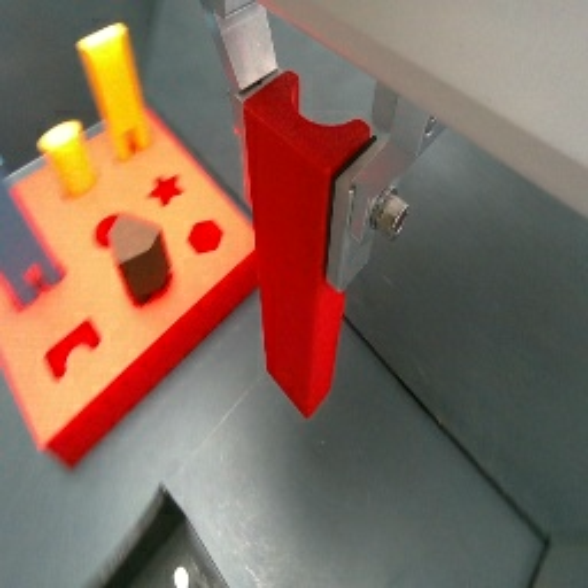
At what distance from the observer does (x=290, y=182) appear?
12.9cm

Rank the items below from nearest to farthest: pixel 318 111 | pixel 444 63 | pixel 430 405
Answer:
pixel 444 63
pixel 430 405
pixel 318 111

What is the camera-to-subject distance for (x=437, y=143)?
325 millimetres

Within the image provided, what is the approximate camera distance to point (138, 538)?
23.7 cm

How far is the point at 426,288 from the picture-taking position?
334 millimetres

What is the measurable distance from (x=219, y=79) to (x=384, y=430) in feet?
1.218

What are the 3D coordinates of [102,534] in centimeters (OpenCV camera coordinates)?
(-15.1, 14.7, 28.9)

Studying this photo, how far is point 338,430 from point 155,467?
16.7 cm

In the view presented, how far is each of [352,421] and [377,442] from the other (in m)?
0.026

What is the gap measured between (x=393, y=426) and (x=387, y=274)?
109 millimetres

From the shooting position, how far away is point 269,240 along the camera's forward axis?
159 millimetres

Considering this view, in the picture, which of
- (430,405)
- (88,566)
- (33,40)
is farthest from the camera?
(33,40)

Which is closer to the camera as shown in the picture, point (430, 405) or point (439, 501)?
point (439, 501)

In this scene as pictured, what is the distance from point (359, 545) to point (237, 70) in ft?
0.925

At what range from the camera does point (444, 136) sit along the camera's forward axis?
322mm

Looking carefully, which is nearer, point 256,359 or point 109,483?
point 109,483

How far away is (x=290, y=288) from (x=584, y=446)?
271 millimetres

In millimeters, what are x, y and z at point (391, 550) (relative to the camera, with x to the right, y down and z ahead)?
(86, 158, 292)

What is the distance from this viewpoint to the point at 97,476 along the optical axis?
308mm

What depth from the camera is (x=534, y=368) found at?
292 mm

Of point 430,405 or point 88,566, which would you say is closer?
point 88,566

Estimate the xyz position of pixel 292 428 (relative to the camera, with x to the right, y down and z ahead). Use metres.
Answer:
(0.005, 0.094, 0.333)

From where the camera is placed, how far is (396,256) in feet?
1.142
